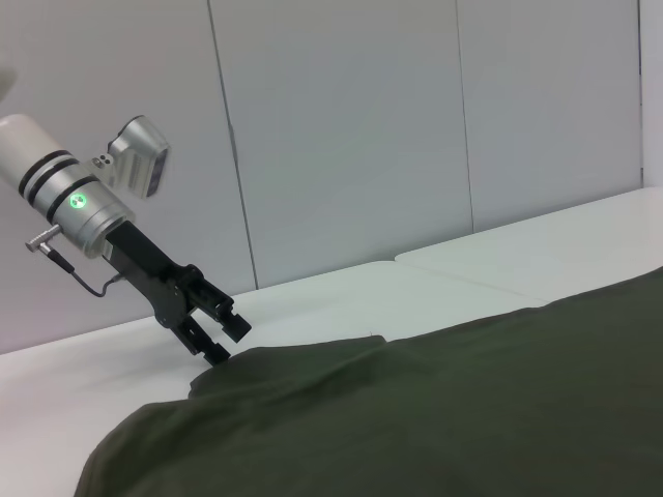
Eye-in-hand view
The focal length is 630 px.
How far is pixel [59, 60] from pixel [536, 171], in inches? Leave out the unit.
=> 29.8
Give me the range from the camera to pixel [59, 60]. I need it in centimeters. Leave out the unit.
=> 73.4
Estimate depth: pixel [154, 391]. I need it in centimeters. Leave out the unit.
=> 57.4
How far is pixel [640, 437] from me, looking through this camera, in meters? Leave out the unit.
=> 0.389
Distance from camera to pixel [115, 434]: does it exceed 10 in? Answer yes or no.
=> Yes
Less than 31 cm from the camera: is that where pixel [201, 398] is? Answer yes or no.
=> No
